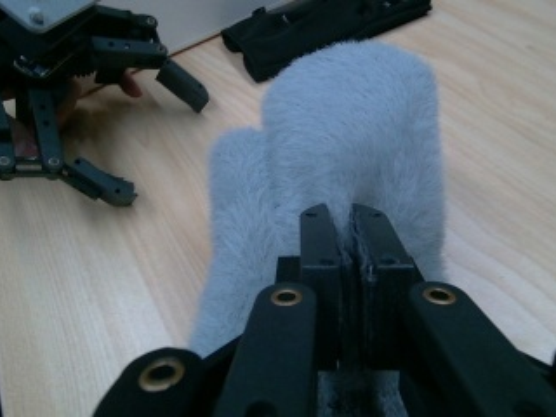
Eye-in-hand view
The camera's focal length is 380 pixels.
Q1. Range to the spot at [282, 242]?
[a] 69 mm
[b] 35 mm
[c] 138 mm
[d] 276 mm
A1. [c] 138 mm

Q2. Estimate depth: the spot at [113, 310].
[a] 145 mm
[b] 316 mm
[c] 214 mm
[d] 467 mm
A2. [c] 214 mm

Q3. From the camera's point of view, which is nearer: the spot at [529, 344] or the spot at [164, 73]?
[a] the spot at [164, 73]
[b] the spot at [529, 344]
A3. [b] the spot at [529, 344]

